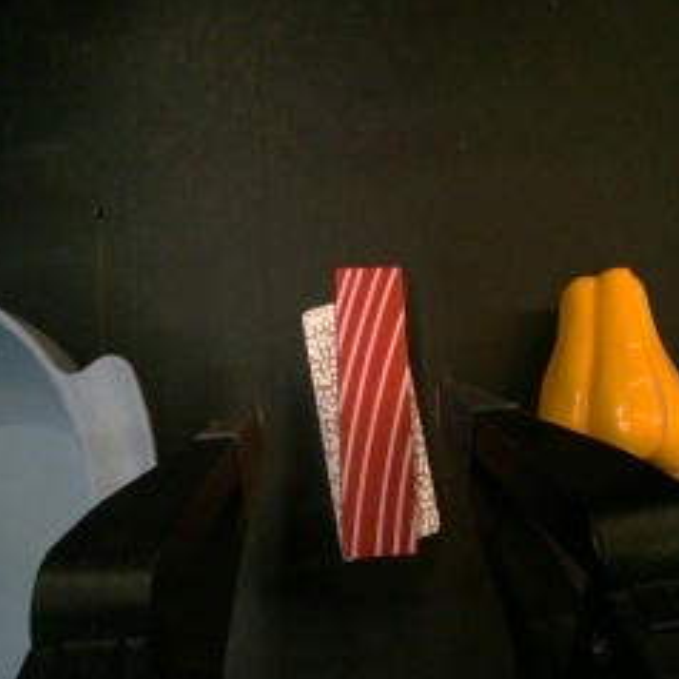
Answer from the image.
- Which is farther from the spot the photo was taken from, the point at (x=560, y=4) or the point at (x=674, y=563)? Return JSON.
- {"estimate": "point at (x=560, y=4)"}
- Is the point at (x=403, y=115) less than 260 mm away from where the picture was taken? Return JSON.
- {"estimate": true}
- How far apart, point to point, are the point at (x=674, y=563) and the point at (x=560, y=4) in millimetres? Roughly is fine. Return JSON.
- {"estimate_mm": 202}
